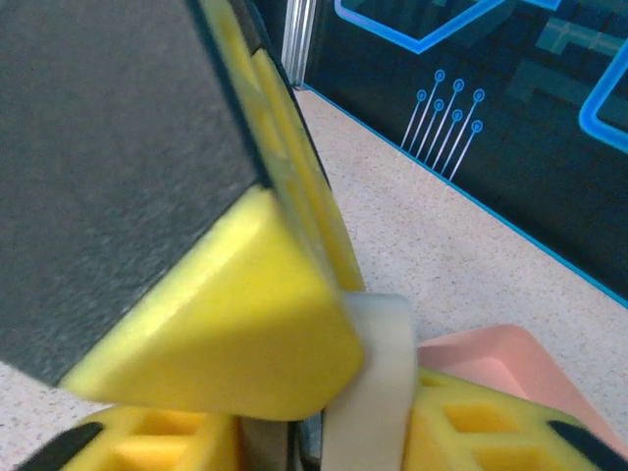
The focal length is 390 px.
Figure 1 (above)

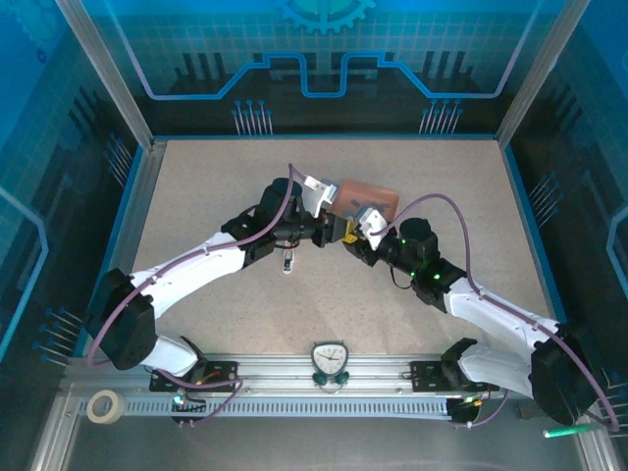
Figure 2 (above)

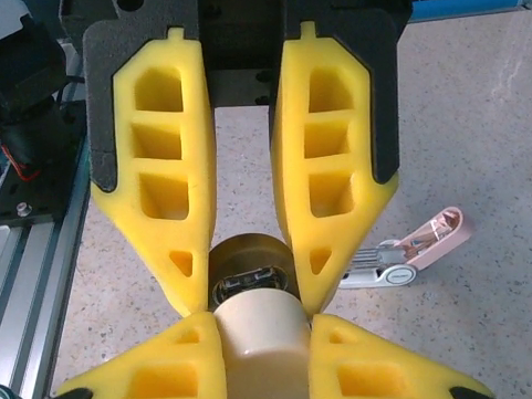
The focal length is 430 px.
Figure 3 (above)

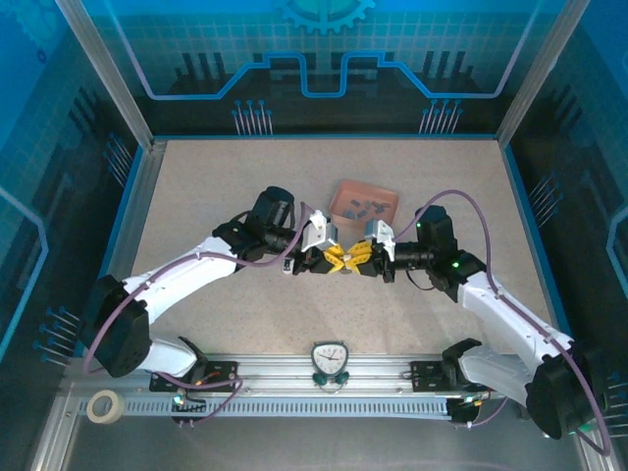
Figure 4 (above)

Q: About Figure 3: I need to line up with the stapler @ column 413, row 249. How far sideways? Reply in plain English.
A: Looks like 0.113 meters to the right.
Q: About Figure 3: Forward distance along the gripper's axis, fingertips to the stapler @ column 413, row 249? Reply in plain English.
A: Close to 0.205 meters.
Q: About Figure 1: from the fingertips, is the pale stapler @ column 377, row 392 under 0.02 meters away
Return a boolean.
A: False
